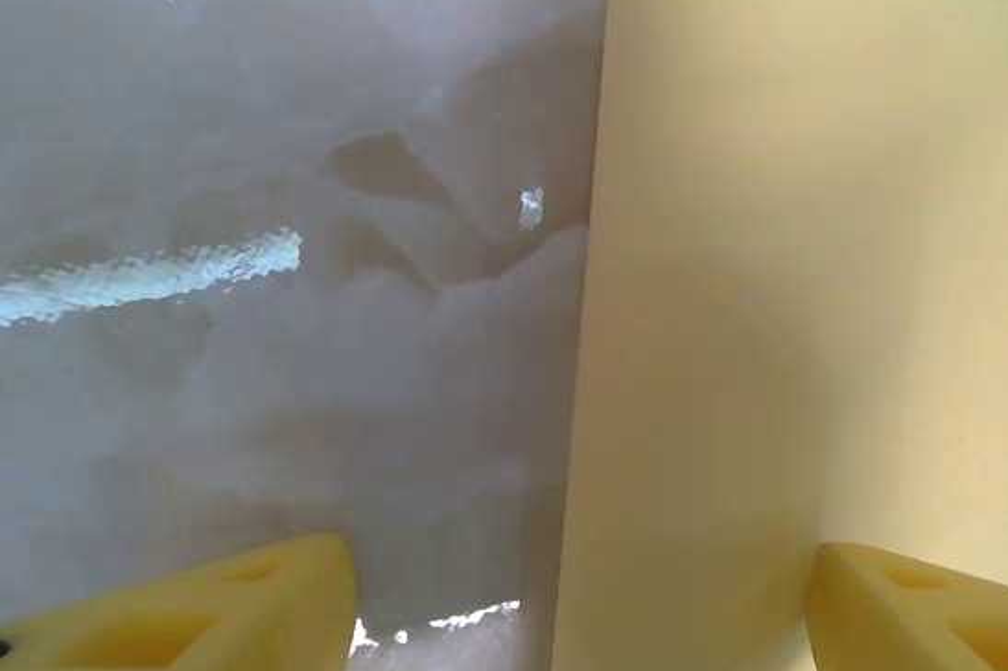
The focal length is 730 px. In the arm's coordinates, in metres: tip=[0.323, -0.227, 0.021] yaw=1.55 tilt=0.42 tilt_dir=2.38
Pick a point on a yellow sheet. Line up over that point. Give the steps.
Yellow sheet: at (867, 91)
Where the gripper would land: (570, 552)
Gap right in the image ≈ 0.039 m
Gap up in the image ≈ 0.062 m
Image right, in the arm's axes = (cos(yaw), sin(yaw)) = (cos(1.55), sin(1.55)) = (0.021, 1.000)
Image up, in the arm's axes = (-sin(yaw), cos(yaw)) = (-1.000, 0.021)
Move = gap right * image right + gap up * image up = 0.039 * (0.021, 1.000) + 0.062 * (-1.000, 0.021) = (-0.061, 0.040) m
Goal = tip + move = (0.323, -0.227) + (-0.061, 0.040) = (0.262, -0.187) m
Length of the move = sqrt((-0.061)^2 + 0.040^2) = 0.073 m
Already lined up (within 0.02 m)? 0.073 >= 0.02, so no
